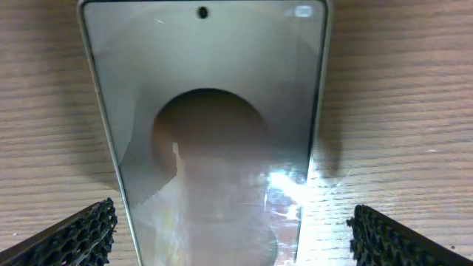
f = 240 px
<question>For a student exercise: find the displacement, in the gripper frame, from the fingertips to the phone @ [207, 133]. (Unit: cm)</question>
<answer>left: 1.1cm, then up: 3.0cm, then forward: 1.5cm</answer>
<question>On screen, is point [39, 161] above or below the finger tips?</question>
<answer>above</answer>
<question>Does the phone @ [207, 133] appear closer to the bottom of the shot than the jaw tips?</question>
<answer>no</answer>
